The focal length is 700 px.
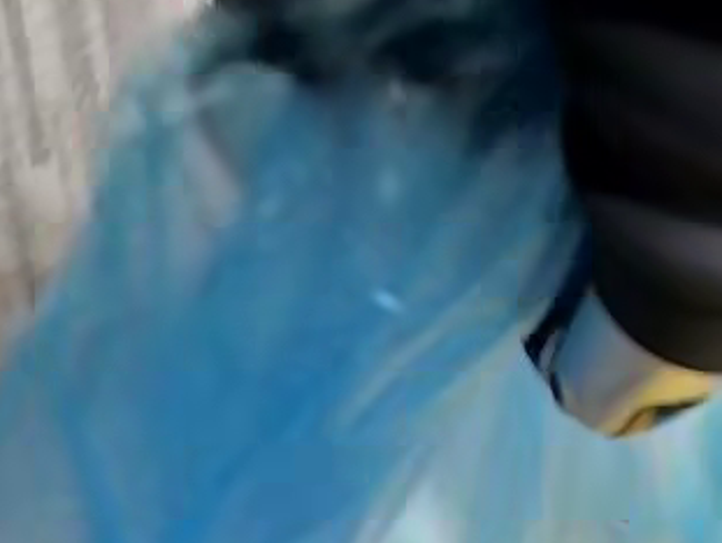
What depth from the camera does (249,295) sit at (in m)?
0.095

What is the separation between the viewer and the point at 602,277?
76mm

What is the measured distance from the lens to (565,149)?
0.227 ft

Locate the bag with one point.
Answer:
(237,476)

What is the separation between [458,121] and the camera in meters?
0.078

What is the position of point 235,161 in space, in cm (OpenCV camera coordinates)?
(-1.4, -1.3, 9.2)

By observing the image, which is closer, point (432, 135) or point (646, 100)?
point (646, 100)

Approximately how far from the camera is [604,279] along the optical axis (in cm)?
7.5

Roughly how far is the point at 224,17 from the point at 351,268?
0.031 metres

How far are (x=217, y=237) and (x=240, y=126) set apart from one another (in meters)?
0.015

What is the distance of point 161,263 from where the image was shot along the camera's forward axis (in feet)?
0.338

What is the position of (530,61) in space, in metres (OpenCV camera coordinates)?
(0.018, -0.022, 0.076)

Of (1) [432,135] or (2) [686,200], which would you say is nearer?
(2) [686,200]

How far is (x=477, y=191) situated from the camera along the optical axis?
0.263 feet

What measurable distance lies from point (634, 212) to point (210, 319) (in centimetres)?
5.9

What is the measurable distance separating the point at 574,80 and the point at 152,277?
6.6 cm

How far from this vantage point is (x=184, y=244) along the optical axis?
0.100 meters
